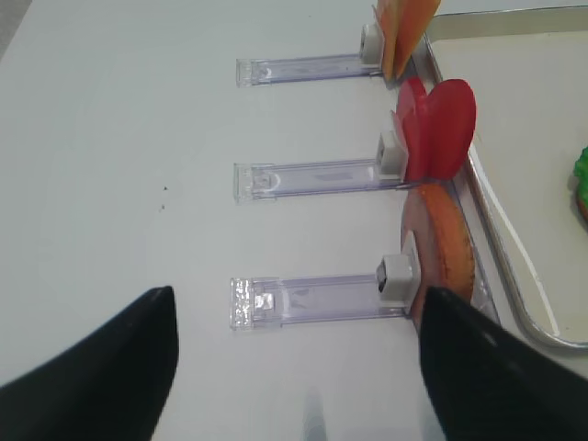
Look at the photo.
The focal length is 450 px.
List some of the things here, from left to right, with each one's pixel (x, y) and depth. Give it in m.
clear plastic rail: [249, 72]; 0.491 m
clear plastic rail: [252, 182]; 0.400 m
clear plastic rail: [255, 303]; 0.332 m
orange toy food slice: [416, 16]; 0.403 m
brown toy patty: [439, 229]; 0.250 m
beige tray: [526, 71]; 0.462 m

